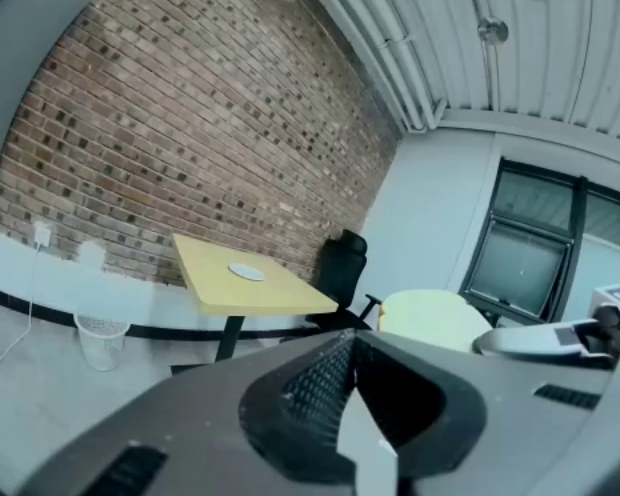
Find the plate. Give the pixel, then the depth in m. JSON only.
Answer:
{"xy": [246, 272], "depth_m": 0.864}

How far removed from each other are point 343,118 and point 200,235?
1.44 metres

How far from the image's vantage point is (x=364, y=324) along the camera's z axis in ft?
5.97

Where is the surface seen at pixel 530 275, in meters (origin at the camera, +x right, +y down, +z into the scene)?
(2.013, 0.321, 1.198)

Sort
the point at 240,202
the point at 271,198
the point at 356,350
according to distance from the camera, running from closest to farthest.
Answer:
1. the point at 356,350
2. the point at 240,202
3. the point at 271,198

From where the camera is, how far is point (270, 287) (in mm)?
844

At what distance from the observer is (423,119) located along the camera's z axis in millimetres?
1735

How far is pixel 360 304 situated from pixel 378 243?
67.7cm

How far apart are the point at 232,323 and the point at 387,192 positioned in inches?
77.76

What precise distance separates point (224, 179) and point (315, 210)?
0.78 metres

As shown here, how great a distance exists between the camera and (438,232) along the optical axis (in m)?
1.66

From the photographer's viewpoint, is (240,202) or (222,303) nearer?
(222,303)

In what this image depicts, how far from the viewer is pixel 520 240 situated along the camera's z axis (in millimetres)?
1302

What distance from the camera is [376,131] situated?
5.994 ft

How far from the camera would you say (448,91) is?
1.47m

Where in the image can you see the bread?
(434, 318)

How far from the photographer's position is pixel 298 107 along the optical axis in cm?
126.6

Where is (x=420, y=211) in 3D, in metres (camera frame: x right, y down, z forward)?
(1.117, -0.367, 1.815)

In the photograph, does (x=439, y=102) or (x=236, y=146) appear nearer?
(x=236, y=146)
